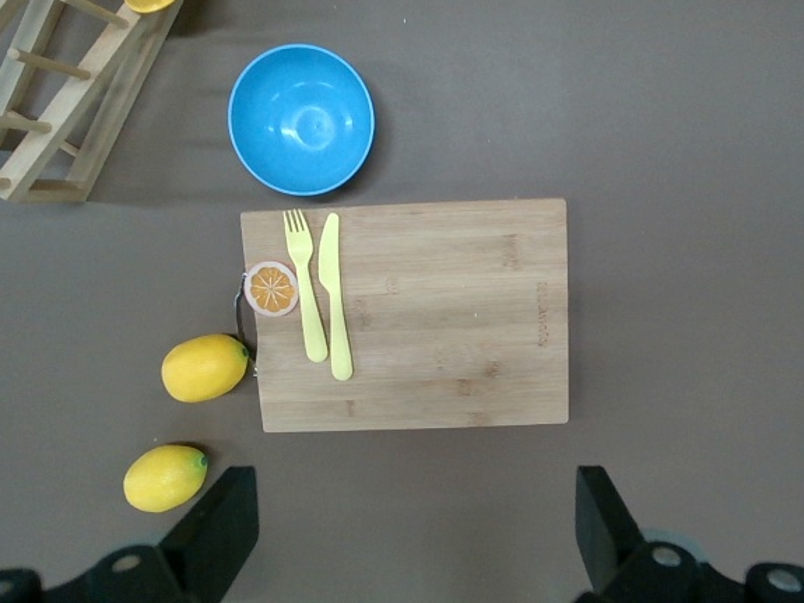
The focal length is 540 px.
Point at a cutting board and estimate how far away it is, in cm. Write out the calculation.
Pixel: (455, 287)
Endpoints: (256, 320), (566, 311)
Size in the image = √((566 - 256)² + (320 - 311)²) = 310 px
True size ≈ 32.3 cm
Distance = focal length × true size / size in the image = 540 × 32.3 / 310 = 56.3 cm
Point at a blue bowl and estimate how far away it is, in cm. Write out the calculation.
Pixel: (299, 114)
Endpoints: (301, 45), (301, 195)
Size in the image = 195 - 45 = 150 px
True size ≈ 13.5 cm
Distance = focal length × true size / size in the image = 540 × 13.5 / 150 = 48.6 cm
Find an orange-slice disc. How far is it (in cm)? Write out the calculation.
Pixel: (271, 284)
Endpoints: (271, 260), (271, 315)
Size in the image = 315 - 260 = 55 px
True size ≈ 5.7 cm
Distance = focal length × true size / size in the image = 540 × 5.7 / 55 = 56.0 cm
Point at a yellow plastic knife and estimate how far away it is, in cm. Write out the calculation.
Pixel: (340, 350)
Endpoints: (326, 220), (341, 379)
Size in the image = √((341 - 326)² + (379 - 220)²) = 160 px
True size ≈ 16.6 cm
Distance = focal length × true size / size in the image = 540 × 16.6 / 160 = 56.0 cm
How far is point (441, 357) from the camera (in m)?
0.568
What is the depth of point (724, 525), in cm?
60.8
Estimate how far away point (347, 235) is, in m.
0.549
